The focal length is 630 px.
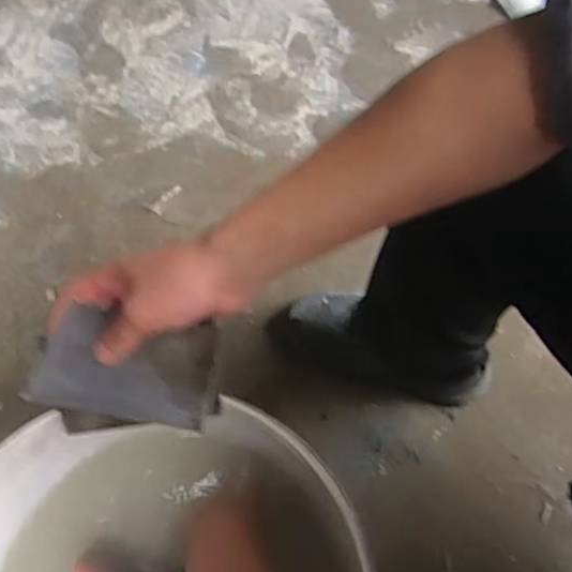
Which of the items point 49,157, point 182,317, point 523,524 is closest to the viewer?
point 182,317

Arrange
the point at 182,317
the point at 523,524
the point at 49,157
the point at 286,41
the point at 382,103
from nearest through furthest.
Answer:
the point at 382,103 → the point at 182,317 → the point at 523,524 → the point at 49,157 → the point at 286,41

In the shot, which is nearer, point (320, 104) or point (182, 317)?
point (182, 317)

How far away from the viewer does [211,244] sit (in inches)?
15.56

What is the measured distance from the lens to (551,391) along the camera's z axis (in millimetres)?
844

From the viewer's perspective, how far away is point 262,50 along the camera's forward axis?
3.762 feet

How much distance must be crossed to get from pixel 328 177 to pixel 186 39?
917 mm

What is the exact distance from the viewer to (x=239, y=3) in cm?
120.2

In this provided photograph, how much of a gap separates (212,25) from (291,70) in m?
0.189

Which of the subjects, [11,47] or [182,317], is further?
[11,47]

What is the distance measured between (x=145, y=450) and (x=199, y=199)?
0.529 meters

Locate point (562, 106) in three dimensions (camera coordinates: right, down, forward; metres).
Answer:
(0.142, -0.092, 0.320)

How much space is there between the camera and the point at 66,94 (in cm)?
110.8

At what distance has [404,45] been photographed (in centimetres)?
115.1

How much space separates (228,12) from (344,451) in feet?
2.799

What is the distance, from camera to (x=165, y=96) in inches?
43.27

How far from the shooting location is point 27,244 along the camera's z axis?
0.971 metres

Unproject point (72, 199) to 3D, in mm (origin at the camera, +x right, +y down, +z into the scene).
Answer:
(-343, -138, 1009)

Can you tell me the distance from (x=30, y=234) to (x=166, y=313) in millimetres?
667

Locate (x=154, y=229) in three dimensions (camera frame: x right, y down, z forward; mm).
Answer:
(-206, -88, 985)

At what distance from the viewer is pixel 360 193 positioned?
37.0cm

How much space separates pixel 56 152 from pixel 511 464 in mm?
853
